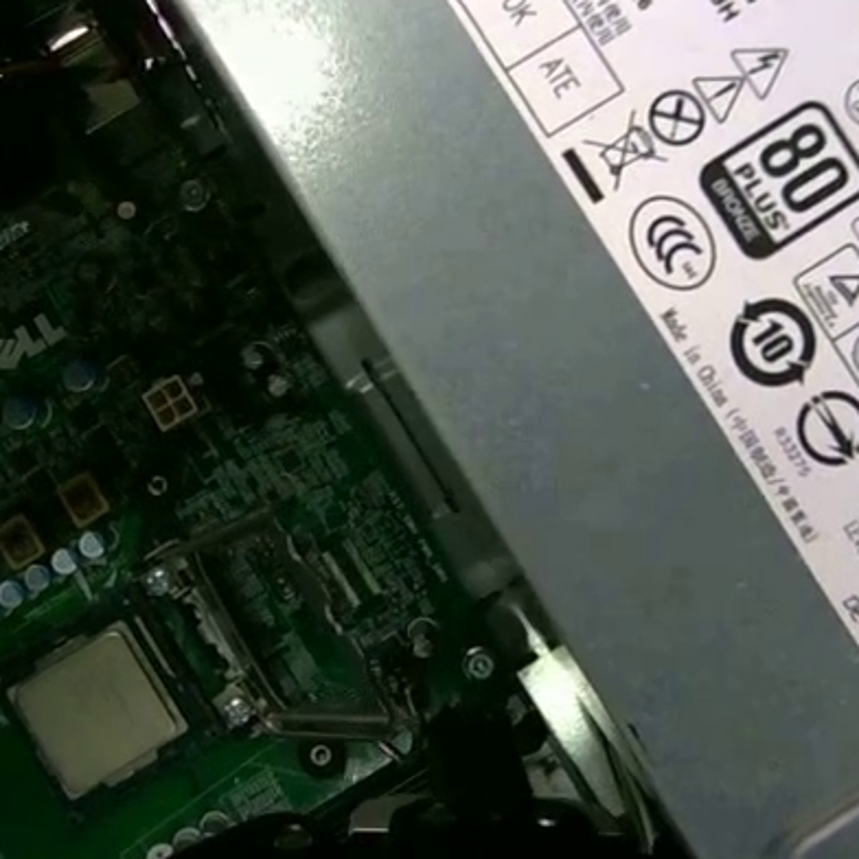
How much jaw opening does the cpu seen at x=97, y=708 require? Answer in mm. About 32 mm.
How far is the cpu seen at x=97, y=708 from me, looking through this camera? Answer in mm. About 203 mm.
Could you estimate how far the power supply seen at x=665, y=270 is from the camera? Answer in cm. About 6.9 cm.
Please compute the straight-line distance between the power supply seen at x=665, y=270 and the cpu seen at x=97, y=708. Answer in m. About 0.183 m.
